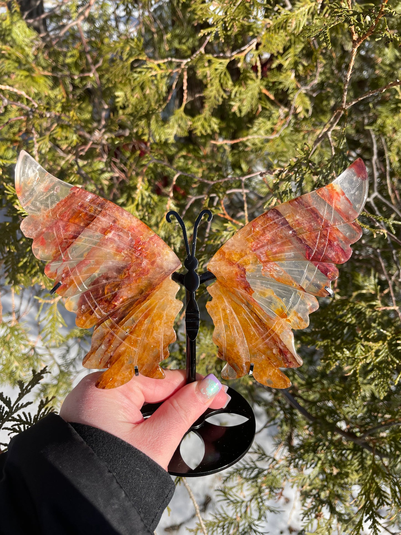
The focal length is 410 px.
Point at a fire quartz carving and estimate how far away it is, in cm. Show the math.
Position in the image: (144, 271)
Edges: (45, 268), (336, 276)
Apparent size = sqrt((336 - 45)^2 + (276 - 268)^2) = 291 px
Real size: about 19.4 cm
Distance from the camera = focal length * real size / apparent size = 410 * 19.4 / 291 = 27.3 cm
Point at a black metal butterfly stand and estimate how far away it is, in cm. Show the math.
Position in the image: (208, 432)
Edges: (176, 212), (218, 471)
Apparent size = sqrt((218 - 176)^2 + (471 - 212)^2) = 262 px
Real size: about 20.8 cm
Distance from the camera = focal length * real size / apparent size = 410 * 20.8 / 262 = 32.5 cm
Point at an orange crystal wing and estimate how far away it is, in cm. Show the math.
Position in the image: (102, 271)
Edges: (23, 151), (163, 375)
Apparent size = sqrt((163 - 23)^2 + (375 - 151)^2) = 264 px
Real size: about 17.6 cm
Distance from the camera = focal length * real size / apparent size = 410 * 17.6 / 264 = 27.3 cm
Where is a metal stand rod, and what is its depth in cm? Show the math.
Position in the image: (190, 353)
Edges: (187, 290), (192, 382)
Apparent size = sqrt((192 - 187)^2 + (382 - 290)^2) = 92 px
Real size: about 7.1 cm
Distance from the camera = focal length * real size / apparent size = 410 * 7.1 / 92 = 31.6 cm
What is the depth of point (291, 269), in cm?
26.8
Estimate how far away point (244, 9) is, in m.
0.366
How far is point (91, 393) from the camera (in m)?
0.294
